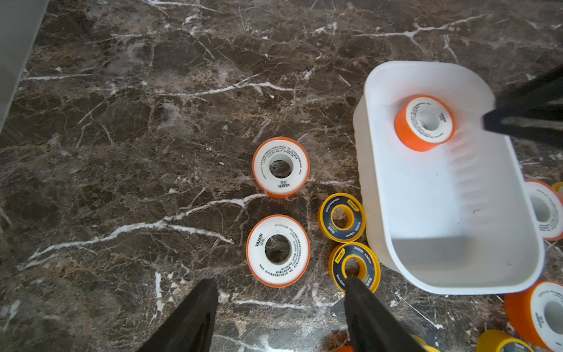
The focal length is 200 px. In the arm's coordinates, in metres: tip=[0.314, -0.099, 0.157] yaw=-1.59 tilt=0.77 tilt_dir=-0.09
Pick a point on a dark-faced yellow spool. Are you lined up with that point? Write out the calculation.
Dark-faced yellow spool: at (355, 266)
Going straight down, the gripper lands at: (271, 261)
Offset right in the image ~ 0.104 m
Offset up in the image ~ -0.007 m
Image right, in the arm's axes = (cos(yaw), sin(yaw)) = (cos(-1.59), sin(-1.59)) = (-0.019, -1.000)
Image up, in the arm's axes = (-sin(yaw), cos(yaw)) = (1.000, -0.019)
Move = offset right * image right + offset up * image up = 0.104 * (-0.019, -1.000) + (-0.007) * (1.000, -0.019) = (-0.009, -0.104) m
New position = tip + move = (0.314, -0.099) + (-0.009, -0.104) = (0.305, -0.203) m
Distance to move = sqrt((-0.009)**2 + (-0.104)**2) = 0.104 m
Lined up (within 0.02 m)? 0.104 >= 0.02, so no
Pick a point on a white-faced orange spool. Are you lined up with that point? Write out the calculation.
White-faced orange spool: at (277, 251)
Going straight down, the gripper lands at: (271, 261)
Offset right in the image ~ 0.009 m
Offset up in the image ~ 0.009 m
Image right, in the arm's axes = (cos(yaw), sin(yaw)) = (cos(-1.59), sin(-1.59)) = (-0.019, -1.000)
Image up, in the arm's axes = (-sin(yaw), cos(yaw)) = (1.000, -0.019)
Move = offset right * image right + offset up * image up = 0.009 * (-0.019, -1.000) + 0.009 * (1.000, -0.019) = (0.009, -0.009) m
New position = tip + move = (0.314, -0.099) + (0.009, -0.009) = (0.323, -0.108) m
Distance to move = sqrt(0.009**2 + (-0.009)**2) = 0.013 m
Lined up (within 0.02 m)? 0.013 < 0.02, so yes
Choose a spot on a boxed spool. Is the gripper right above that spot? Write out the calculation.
Boxed spool: at (424, 122)
Going straight down, the gripper lands at: (271, 261)
Offset right in the image ~ 0.212 m
Offset up in the image ~ 0.167 m
Image right, in the arm's axes = (cos(yaw), sin(yaw)) = (cos(-1.59), sin(-1.59)) = (-0.019, -1.000)
Image up, in the arm's axes = (-sin(yaw), cos(yaw)) = (1.000, -0.019)
Move = offset right * image right + offset up * image up = 0.212 * (-0.019, -1.000) + 0.167 * (1.000, -0.019) = (0.163, -0.215) m
New position = tip + move = (0.314, -0.099) + (0.163, -0.215) = (0.477, -0.314) m
Distance to move = sqrt(0.163**2 + (-0.215)**2) = 0.270 m
Lined up (within 0.02 m)? 0.270 >= 0.02, so no
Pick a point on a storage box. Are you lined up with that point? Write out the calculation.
Storage box: at (374, 188)
Going straight down, the gripper lands at: (271, 261)
Offset right in the image ~ 0.108 m
Offset up in the image ~ 0.069 m
Image right, in the arm's axes = (cos(yaw), sin(yaw)) = (cos(-1.59), sin(-1.59)) = (-0.019, -1.000)
Image up, in the arm's axes = (-sin(yaw), cos(yaw)) = (1.000, -0.019)
Move = offset right * image right + offset up * image up = 0.108 * (-0.019, -1.000) + 0.069 * (1.000, -0.019) = (0.067, -0.109) m
New position = tip + move = (0.314, -0.099) + (0.067, -0.109) = (0.381, -0.208) m
Distance to move = sqrt(0.067**2 + (-0.109)**2) = 0.128 m
Lined up (within 0.02 m)? 0.128 >= 0.02, so no
